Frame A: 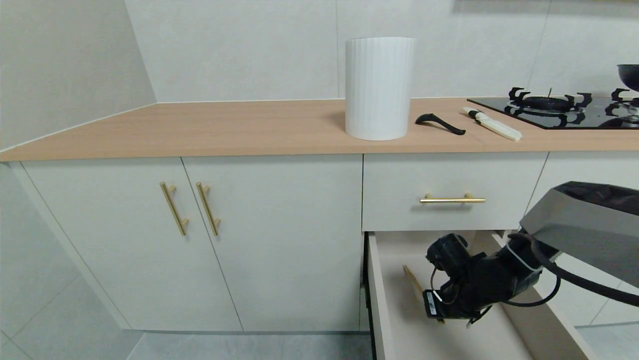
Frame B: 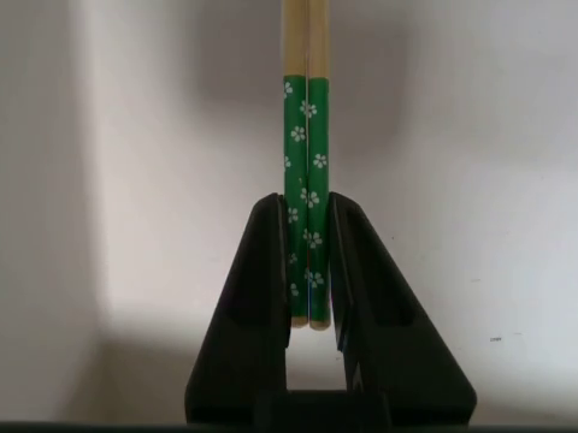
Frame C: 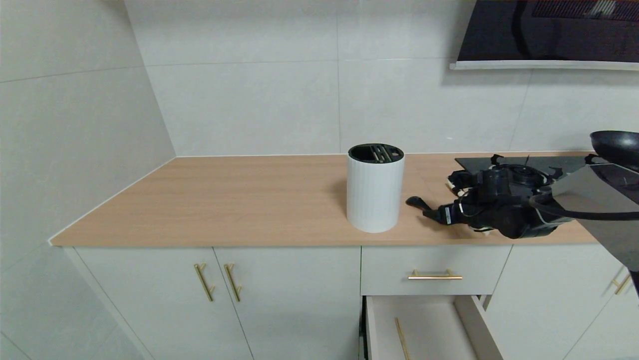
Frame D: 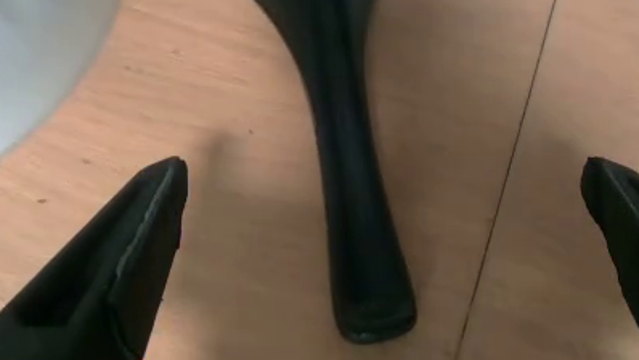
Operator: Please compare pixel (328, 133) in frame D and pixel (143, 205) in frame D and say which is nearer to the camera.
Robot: pixel (143, 205) in frame D
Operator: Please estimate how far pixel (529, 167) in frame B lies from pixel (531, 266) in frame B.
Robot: 45 millimeters
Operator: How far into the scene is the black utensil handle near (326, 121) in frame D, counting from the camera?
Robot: 149 millimeters
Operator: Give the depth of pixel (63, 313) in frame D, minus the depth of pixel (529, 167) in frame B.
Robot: -75 millimeters
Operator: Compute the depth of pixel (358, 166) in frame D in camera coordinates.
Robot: 143 millimeters
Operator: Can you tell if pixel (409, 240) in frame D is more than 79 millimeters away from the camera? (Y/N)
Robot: Y
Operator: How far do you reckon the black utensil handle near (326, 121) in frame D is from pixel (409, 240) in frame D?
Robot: 41 millimeters
